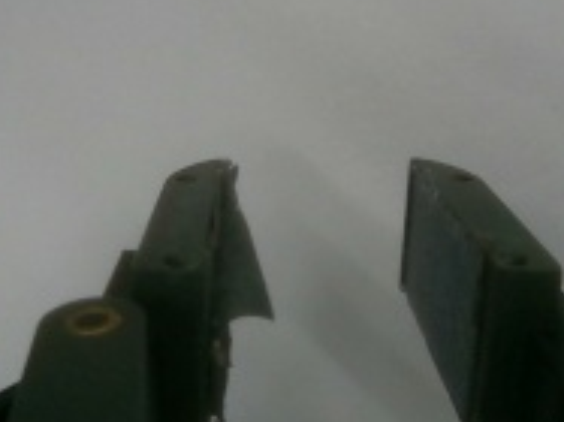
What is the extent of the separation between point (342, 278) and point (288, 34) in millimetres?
58

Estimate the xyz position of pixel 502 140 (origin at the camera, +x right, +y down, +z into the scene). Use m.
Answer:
(0.048, -0.015, 0.143)

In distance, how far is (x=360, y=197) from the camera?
14.1 cm

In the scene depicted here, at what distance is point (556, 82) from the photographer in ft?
0.479

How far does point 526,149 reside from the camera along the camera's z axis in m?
0.143

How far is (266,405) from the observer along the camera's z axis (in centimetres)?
13.1

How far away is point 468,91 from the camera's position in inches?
5.75

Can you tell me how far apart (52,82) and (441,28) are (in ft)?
0.298

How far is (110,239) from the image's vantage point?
0.139 metres

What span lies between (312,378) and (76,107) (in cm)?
7.9

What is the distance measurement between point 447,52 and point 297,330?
0.071m

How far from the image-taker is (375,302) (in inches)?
5.32

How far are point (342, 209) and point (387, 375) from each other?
3.4 cm

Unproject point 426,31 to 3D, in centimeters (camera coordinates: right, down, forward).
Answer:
(3.3, -4.1, 15.0)

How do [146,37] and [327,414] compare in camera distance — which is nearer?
[327,414]

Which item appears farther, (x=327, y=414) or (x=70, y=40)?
(x=70, y=40)

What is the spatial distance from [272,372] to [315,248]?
0.026 metres

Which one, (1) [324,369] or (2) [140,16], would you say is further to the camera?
(2) [140,16]

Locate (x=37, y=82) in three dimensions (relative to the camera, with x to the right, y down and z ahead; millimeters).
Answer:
(-57, -30, 148)

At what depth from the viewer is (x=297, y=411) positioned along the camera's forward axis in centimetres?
13.0

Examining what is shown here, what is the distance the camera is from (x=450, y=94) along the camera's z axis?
0.146 m
